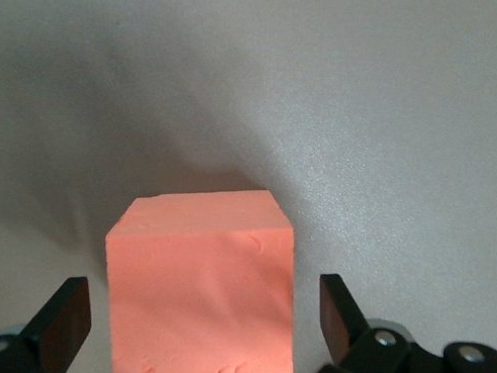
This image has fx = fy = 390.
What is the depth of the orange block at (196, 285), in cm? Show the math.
Real span ≈ 5.8 cm
Edges: (109, 285), (292, 285)
Apparent span = 292 - 109 = 183 px
Depth = focal length · real span / apparent span = 390 · 5.8 / 183 = 12.4 cm
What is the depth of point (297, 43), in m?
0.179
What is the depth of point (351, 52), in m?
0.180
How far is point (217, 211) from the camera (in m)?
0.148
